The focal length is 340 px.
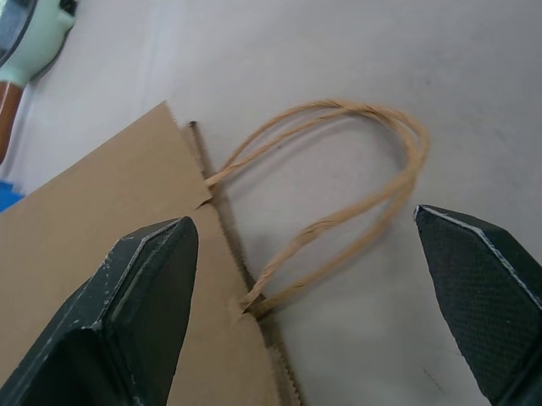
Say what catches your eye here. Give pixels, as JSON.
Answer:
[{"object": "tan cord handles", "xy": [338, 203]}]

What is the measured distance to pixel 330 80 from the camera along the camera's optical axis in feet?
0.505

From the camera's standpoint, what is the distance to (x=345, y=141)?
5.52 inches

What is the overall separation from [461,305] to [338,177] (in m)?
0.072

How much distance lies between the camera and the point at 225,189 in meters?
0.171

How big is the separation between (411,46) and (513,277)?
0.111 meters

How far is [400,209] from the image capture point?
0.117 metres

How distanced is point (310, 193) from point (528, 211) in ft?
0.245

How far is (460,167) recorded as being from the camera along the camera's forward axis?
113mm

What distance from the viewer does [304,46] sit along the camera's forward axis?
17.1 centimetres

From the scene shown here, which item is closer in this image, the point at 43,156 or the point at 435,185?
the point at 435,185

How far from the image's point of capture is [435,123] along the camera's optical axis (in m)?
0.122

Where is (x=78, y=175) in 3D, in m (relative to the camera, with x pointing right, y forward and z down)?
(-0.118, 0.206, -0.017)

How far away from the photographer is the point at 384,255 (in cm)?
11.5

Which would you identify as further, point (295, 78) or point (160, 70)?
point (160, 70)

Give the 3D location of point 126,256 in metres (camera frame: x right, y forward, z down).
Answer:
(-0.029, 0.067, 0.011)

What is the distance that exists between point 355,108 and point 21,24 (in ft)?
1.397

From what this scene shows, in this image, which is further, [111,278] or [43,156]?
[43,156]
